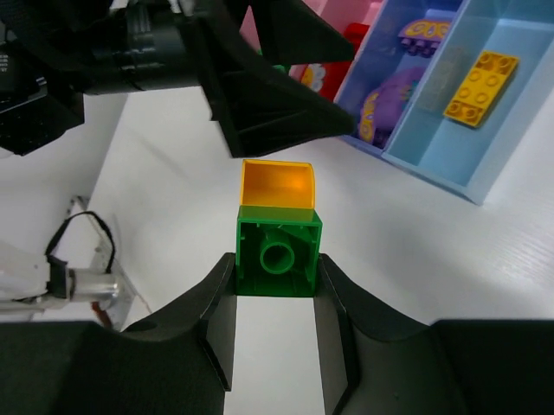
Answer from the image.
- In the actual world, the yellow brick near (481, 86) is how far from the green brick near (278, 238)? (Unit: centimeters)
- approx. 27.2 cm
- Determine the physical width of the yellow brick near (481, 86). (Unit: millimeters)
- approx. 33 mm
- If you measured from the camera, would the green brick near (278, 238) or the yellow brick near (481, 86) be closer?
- the green brick
